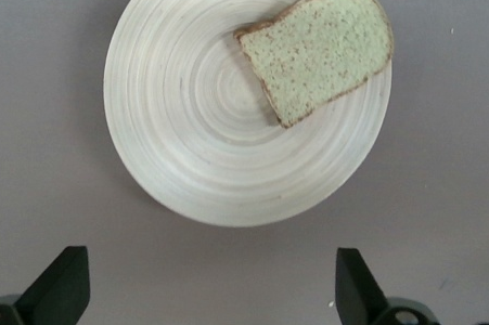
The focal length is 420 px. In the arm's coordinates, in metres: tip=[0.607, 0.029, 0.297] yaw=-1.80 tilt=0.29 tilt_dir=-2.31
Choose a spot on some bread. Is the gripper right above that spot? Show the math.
Bread: pixel (330, 41)
Going straight down, the gripper lands at: (159, 116)
Error right in the picture ≈ 0.176 m
Error up in the picture ≈ 0.071 m
Picture right, in the arm's axes = (cos(yaw), sin(yaw)) = (cos(-1.80), sin(-1.80)) = (-0.227, -0.974)
Picture up, in the arm's axes = (-sin(yaw), cos(yaw)) = (0.974, -0.227)
Move = error right × picture right + error up × picture up = 0.176 × (-0.227, -0.974) + 0.071 × (0.974, -0.227) = (0.029, -0.188) m
Target = tip + move = (0.607, 0.029) + (0.029, -0.188) = (0.636, -0.159) m
Distance to move = √(0.029² + (-0.188)²) = 0.190 m
Lined up (within 0.02 m)? 0.190 ≥ 0.02, so no
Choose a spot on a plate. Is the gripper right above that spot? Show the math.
Plate: pixel (197, 135)
Going straight down, the gripper lands at: (159, 116)
Error right in the picture ≈ 0.040 m
Error up in the picture ≈ -0.027 m
Picture right, in the arm's axes = (cos(yaw), sin(yaw)) = (cos(-1.80), sin(-1.80)) = (-0.227, -0.974)
Picture up, in the arm's axes = (-sin(yaw), cos(yaw)) = (0.974, -0.227)
Move = error right × picture right + error up × picture up = 0.040 × (-0.227, -0.974) + (-0.027) × (0.974, -0.227) = (-0.035, -0.033) m
Target = tip + move = (0.607, 0.029) + (-0.035, -0.033) = (0.572, -0.004) m
Distance to move = √((-0.035)² + (-0.033)²) = 0.048 m
Lined up (within 0.02 m)? 0.048 ≥ 0.02, so no
